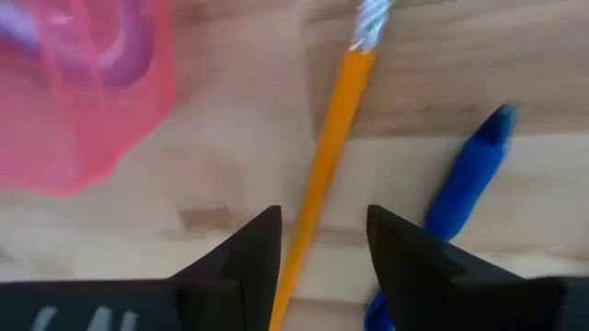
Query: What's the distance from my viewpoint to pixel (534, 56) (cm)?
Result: 7.3 cm
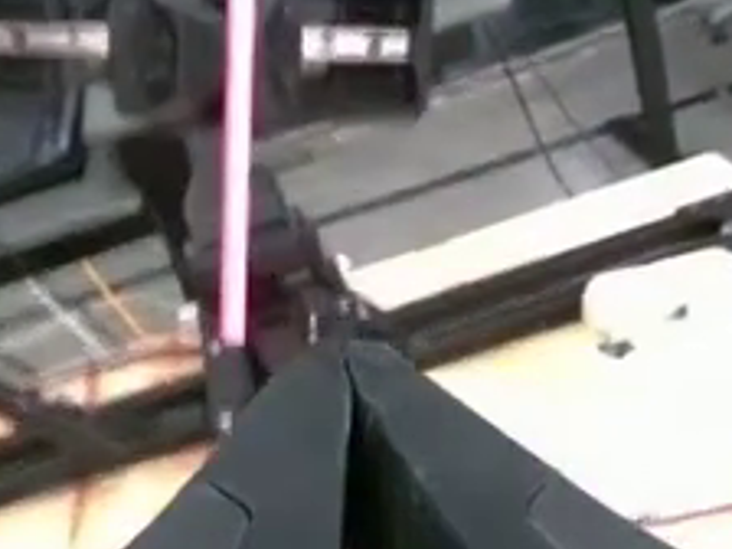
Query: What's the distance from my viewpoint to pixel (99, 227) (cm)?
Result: 106.9 cm
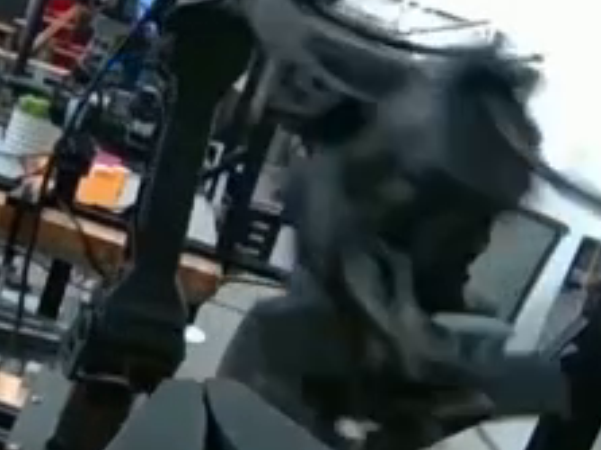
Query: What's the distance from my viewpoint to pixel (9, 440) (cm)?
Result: 67.6 cm
